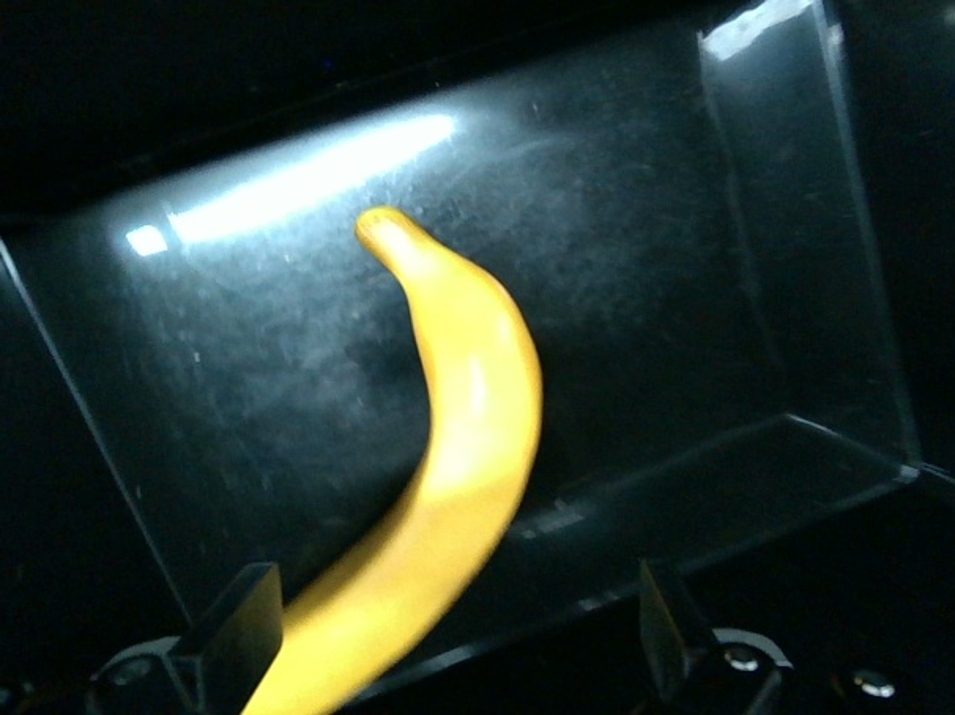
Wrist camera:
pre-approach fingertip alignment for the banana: Left: 3 cm, then down: 2 cm.
